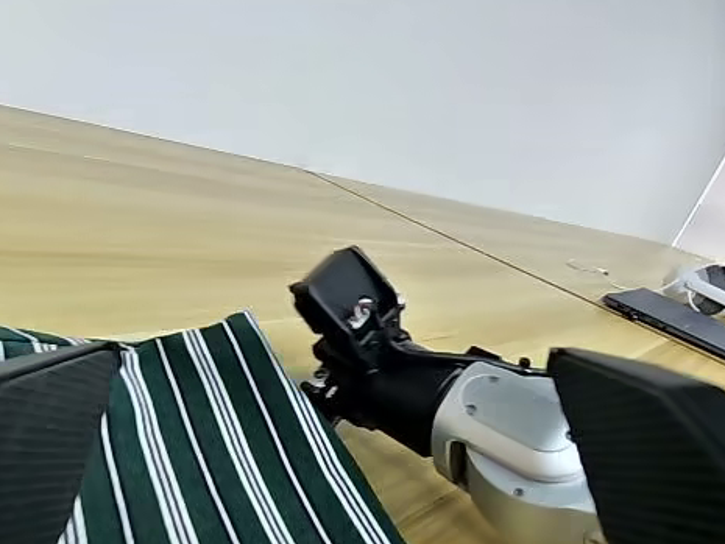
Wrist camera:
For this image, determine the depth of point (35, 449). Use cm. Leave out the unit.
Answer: 6.3
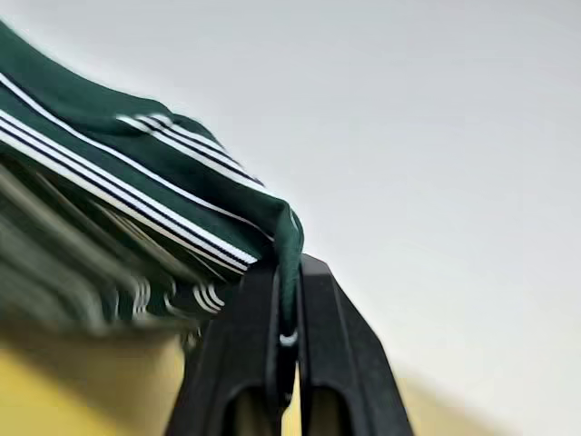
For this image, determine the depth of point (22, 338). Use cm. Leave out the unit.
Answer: 18.0
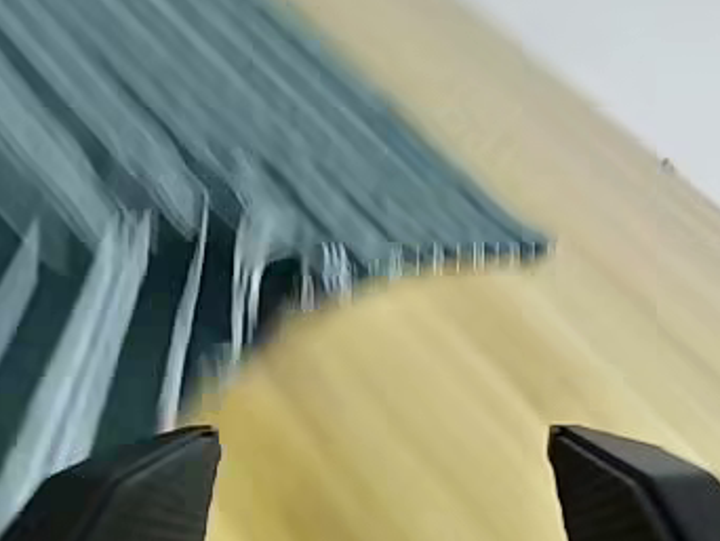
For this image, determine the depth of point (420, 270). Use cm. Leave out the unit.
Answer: 27.8
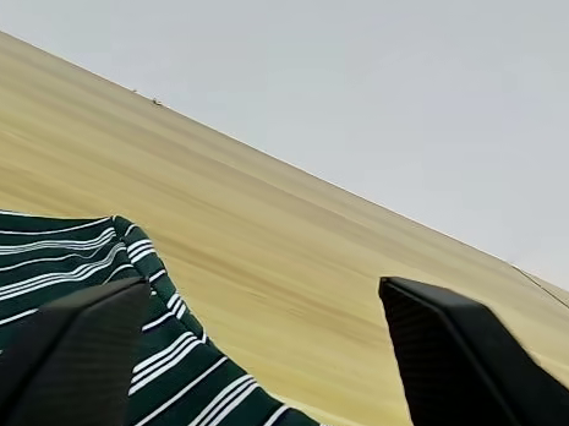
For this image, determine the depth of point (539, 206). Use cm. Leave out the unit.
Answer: 67.9
